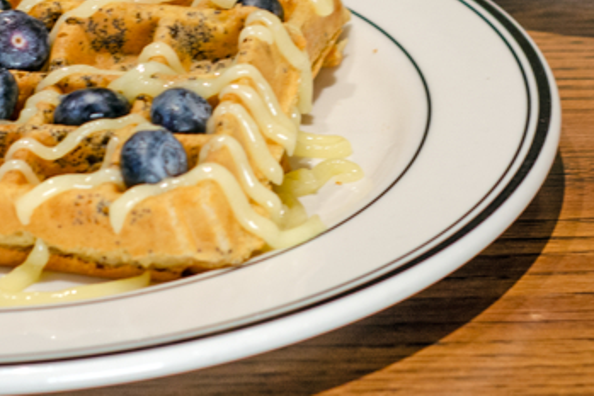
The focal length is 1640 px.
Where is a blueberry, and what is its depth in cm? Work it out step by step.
Position in the image: (91, 106)
Edge pixels: (55, 111), (128, 102)
Apparent span = √((128 - 55)² + (111 - 102)²) = 74 px
True span ≈ 1.7 cm
Distance from the camera = focal length × true span / apparent span = 1640 × 1.7 / 74 = 37.7 cm
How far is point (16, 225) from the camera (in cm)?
34.6
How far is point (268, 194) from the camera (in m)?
0.349
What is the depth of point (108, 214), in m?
0.340
